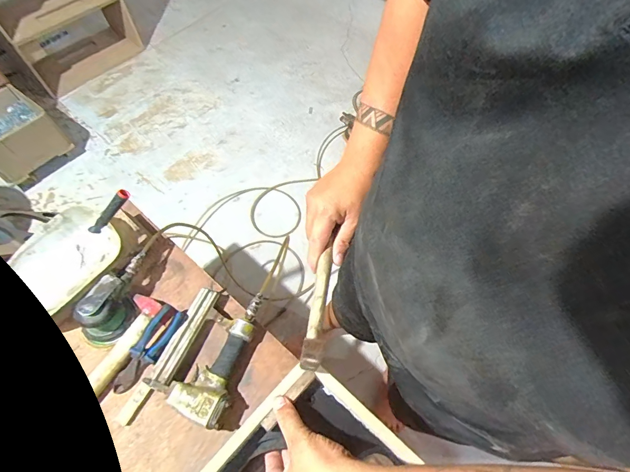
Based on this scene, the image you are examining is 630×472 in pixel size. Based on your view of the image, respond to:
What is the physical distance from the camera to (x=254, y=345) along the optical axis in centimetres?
74.0

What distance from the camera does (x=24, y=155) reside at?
1.398 m

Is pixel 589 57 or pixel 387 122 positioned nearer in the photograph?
pixel 589 57

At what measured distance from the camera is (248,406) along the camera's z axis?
2.232 ft

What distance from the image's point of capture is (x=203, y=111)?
5.574 feet

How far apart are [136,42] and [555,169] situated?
2.285 meters

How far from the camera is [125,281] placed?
73.6cm

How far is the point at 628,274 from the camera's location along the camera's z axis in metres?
0.135

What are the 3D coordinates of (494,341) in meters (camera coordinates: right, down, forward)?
(0.101, 0.059, 0.197)

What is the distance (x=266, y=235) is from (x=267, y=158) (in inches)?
15.42

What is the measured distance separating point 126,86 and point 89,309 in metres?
1.501

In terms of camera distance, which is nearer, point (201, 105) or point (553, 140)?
point (553, 140)

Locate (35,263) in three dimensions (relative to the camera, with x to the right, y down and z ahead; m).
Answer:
(-0.565, 0.055, 0.754)

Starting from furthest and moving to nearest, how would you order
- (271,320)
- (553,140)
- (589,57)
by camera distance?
(271,320) > (553,140) > (589,57)

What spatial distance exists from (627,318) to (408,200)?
14.9cm

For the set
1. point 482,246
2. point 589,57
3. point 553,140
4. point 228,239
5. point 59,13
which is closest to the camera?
point 589,57

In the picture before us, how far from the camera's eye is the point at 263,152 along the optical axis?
161.6cm

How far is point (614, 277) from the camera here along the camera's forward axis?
140 mm

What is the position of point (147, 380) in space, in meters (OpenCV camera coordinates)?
(-0.308, 0.267, 0.681)

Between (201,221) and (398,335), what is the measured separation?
1.244m

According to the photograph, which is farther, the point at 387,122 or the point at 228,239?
the point at 228,239

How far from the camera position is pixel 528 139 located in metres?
0.181

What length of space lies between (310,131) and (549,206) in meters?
1.561
